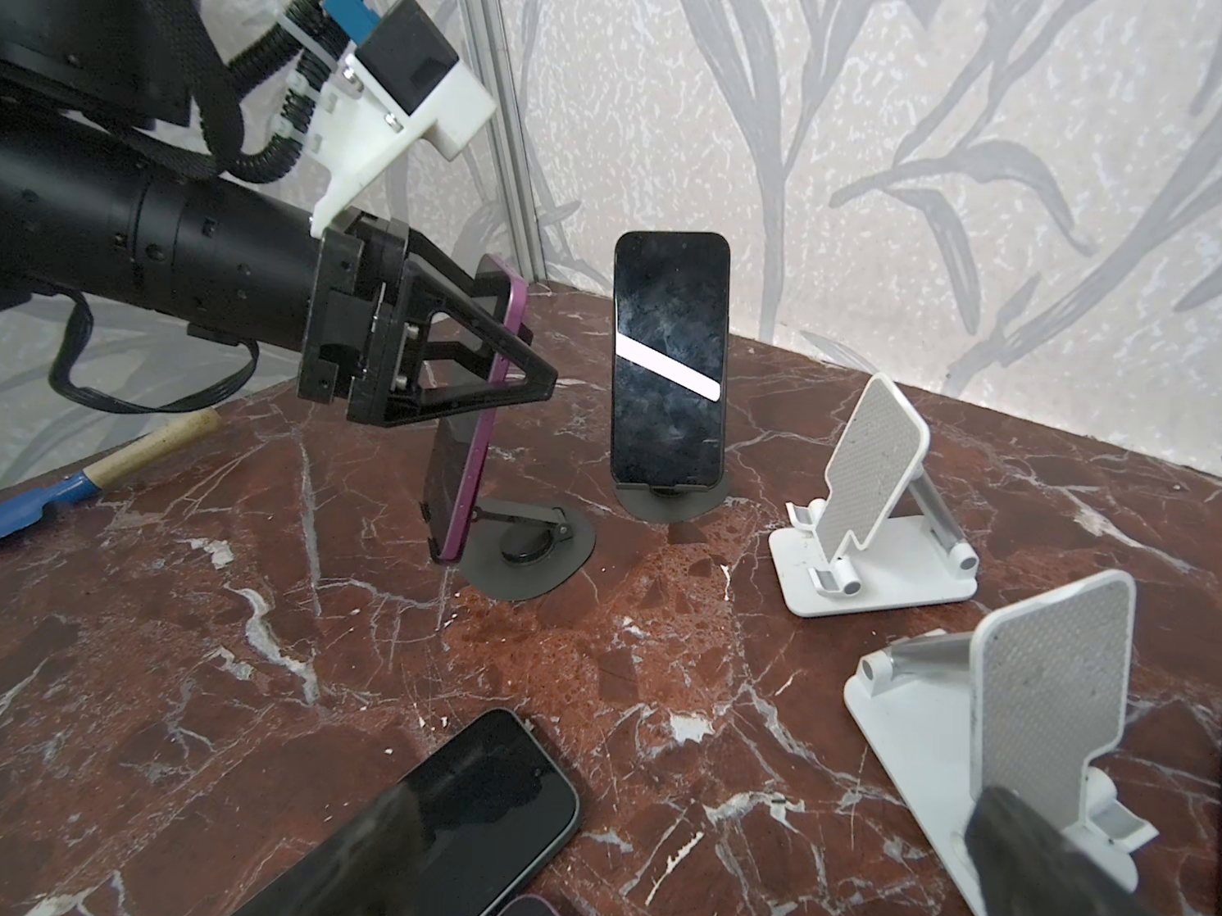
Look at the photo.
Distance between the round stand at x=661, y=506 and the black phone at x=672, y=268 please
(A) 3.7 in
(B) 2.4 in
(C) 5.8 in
C
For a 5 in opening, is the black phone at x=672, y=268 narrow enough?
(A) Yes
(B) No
A
